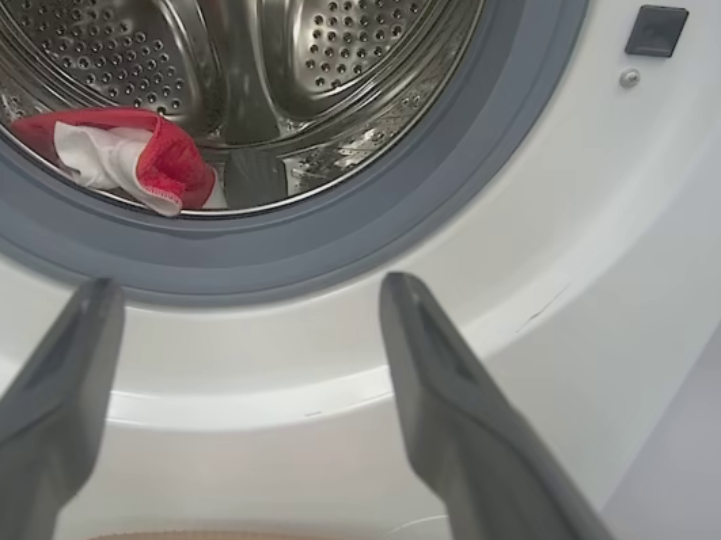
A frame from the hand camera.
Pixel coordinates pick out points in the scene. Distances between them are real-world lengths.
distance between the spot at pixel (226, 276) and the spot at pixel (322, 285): 0.052 meters
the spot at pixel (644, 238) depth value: 0.349 meters
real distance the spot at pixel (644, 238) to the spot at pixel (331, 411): 0.190 meters
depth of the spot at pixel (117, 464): 0.400 meters
